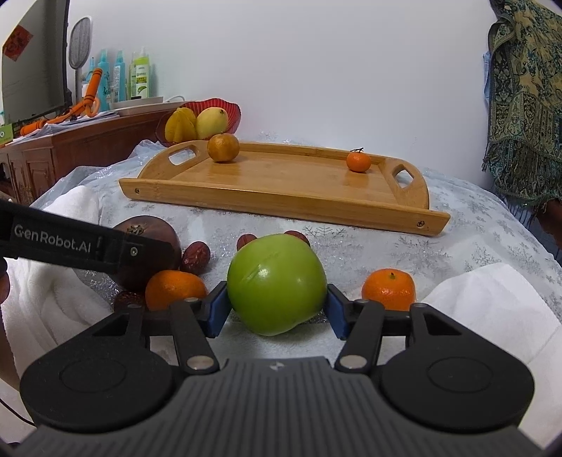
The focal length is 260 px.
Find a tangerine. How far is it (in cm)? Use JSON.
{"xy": [389, 286], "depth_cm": 14.8}
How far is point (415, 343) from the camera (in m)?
0.06
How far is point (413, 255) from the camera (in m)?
0.21
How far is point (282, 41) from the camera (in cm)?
62.8
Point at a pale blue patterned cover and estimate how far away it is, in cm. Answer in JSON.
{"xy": [483, 233], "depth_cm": 24.5}
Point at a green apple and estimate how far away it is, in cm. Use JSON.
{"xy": [276, 278], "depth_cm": 11.3}
